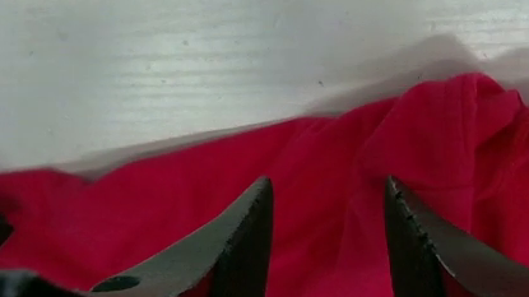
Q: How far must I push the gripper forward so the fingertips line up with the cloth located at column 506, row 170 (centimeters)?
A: 1.1 cm
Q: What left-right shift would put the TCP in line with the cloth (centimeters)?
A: Right by 5.9 cm
